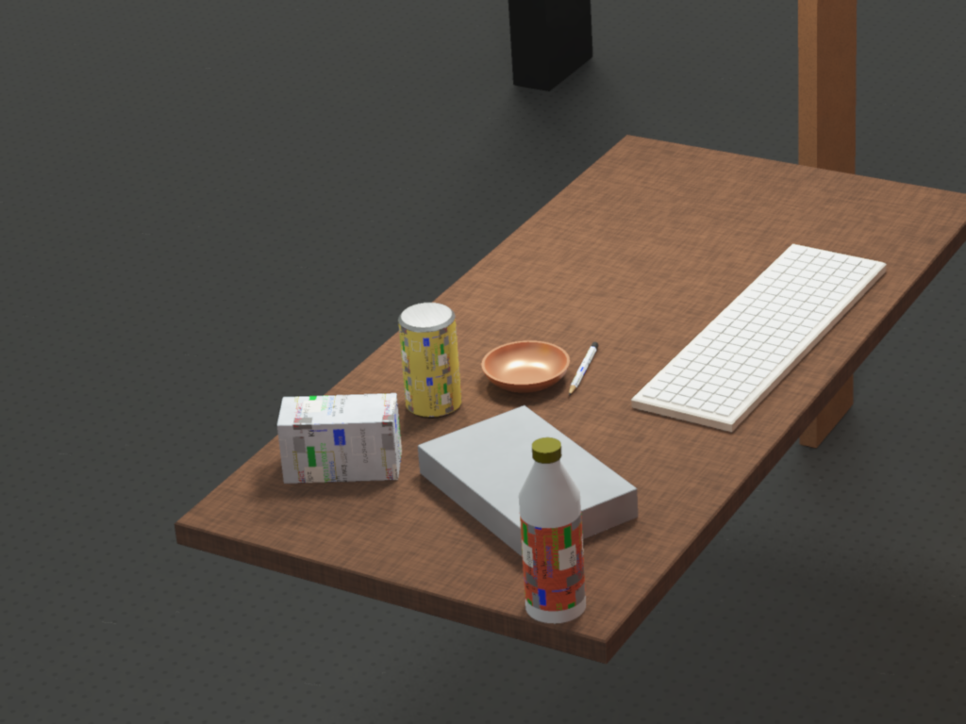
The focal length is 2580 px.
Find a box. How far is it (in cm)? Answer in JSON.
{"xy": [340, 438], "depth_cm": 287.8}
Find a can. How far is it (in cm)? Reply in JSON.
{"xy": [430, 360], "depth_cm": 297.4}
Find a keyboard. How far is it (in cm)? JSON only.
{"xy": [758, 337], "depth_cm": 310.0}
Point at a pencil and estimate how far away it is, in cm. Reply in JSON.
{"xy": [583, 367], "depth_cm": 308.3}
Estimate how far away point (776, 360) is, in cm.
305.0
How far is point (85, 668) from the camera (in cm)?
396.8
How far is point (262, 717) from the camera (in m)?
3.83
